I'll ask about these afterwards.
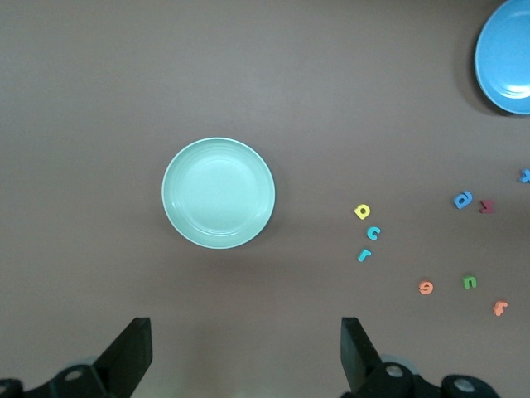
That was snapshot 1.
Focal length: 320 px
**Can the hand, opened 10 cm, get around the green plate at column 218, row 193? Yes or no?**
no

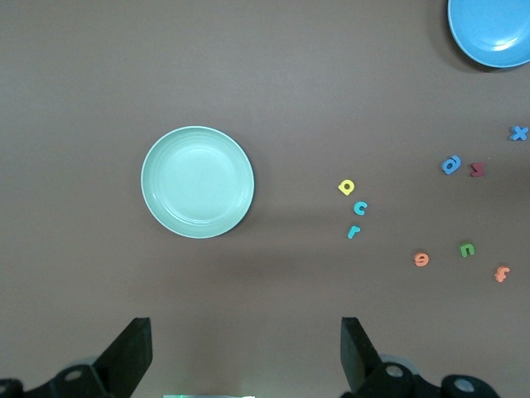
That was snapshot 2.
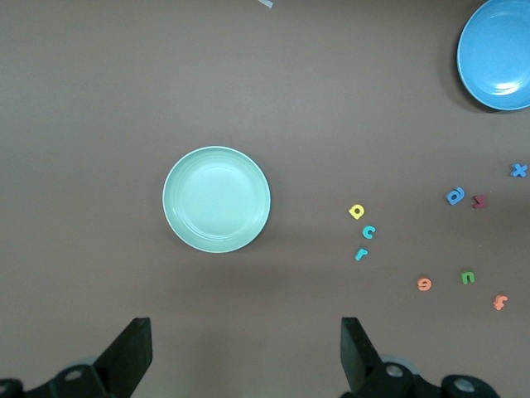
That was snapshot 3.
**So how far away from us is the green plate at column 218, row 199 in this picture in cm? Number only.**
61.0

